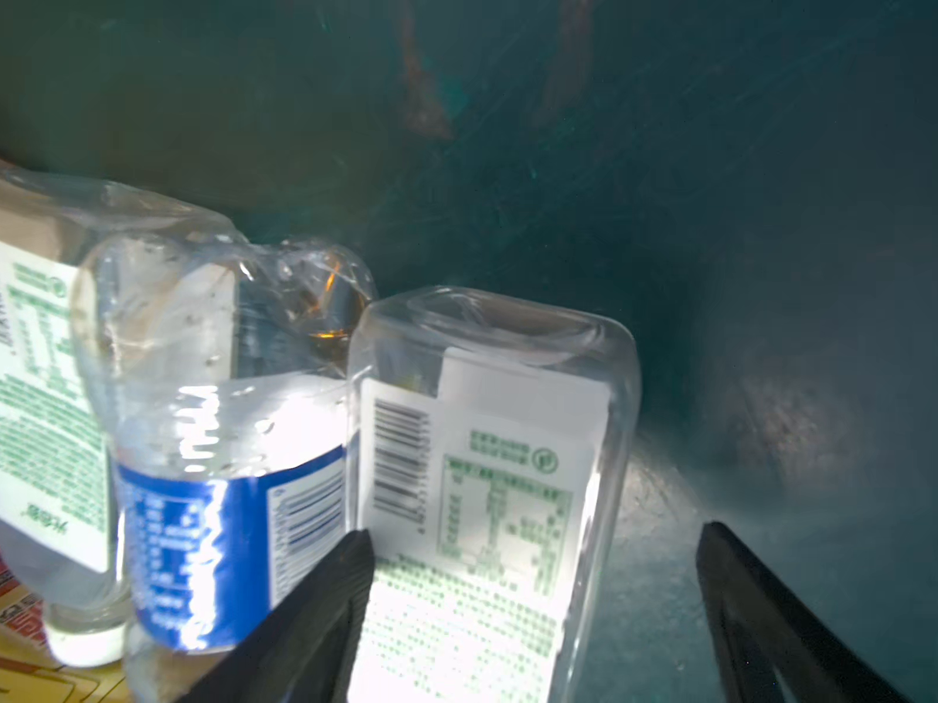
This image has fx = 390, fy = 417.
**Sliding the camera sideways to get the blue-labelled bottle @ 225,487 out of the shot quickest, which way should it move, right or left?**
Right.

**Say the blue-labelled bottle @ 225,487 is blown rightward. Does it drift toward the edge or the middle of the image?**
The middle.

